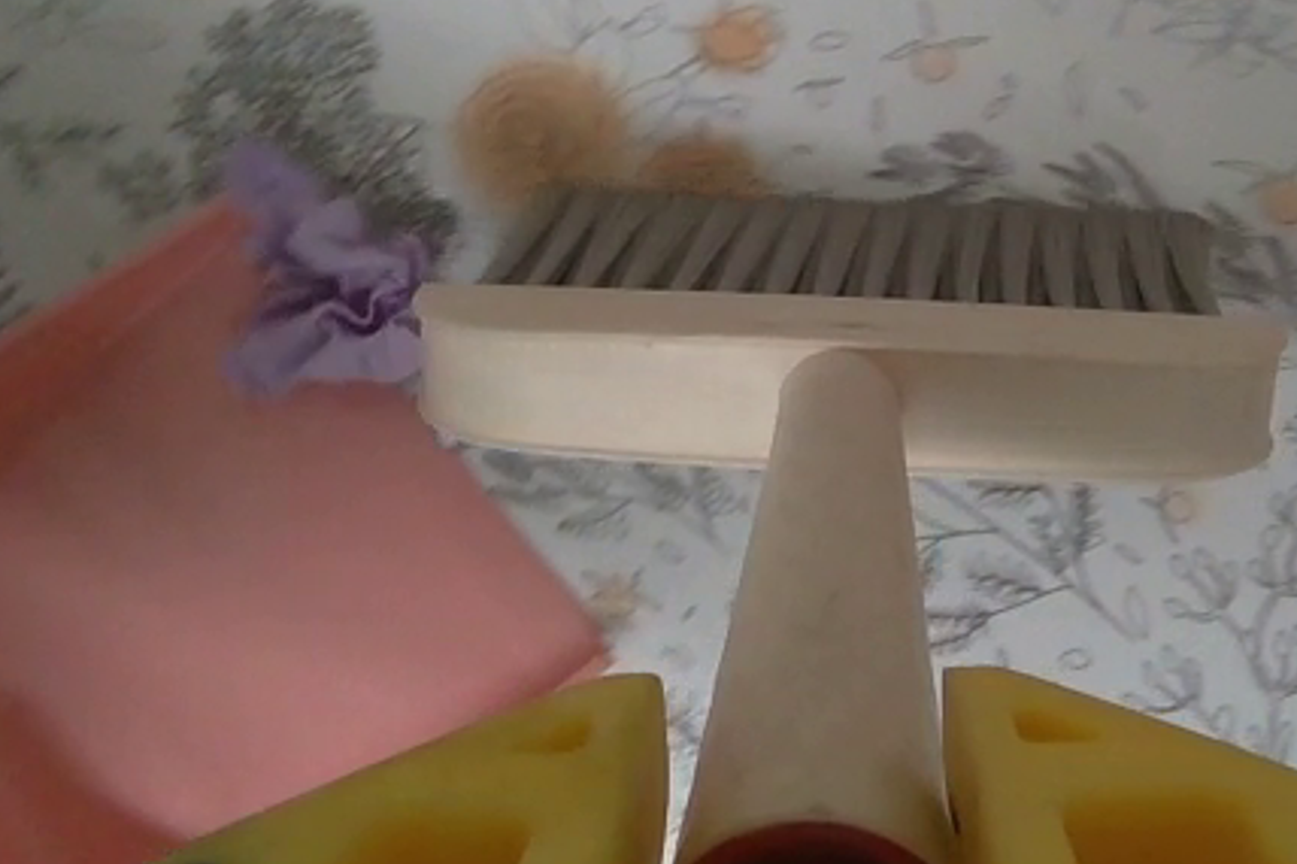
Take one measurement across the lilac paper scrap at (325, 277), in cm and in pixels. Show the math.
Actual size ≈ 4.8 cm
Endpoints: (324, 381), (327, 187)
Size in the image = √((327 - 324)² + (381 - 187)²) = 194 px
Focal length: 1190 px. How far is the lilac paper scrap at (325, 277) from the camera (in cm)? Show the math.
Distance from the camera = focal length · actual size / size in the image = 1190 · 4.8 / 194 = 29.4 cm
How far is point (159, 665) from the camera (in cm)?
27.3
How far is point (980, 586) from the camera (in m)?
0.27
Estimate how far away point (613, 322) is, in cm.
20.2
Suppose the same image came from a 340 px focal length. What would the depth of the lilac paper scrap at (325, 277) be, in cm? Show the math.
Distance from the camera = focal length · actual size / size in the image = 340 · 4.8 / 194 = 8.4 cm
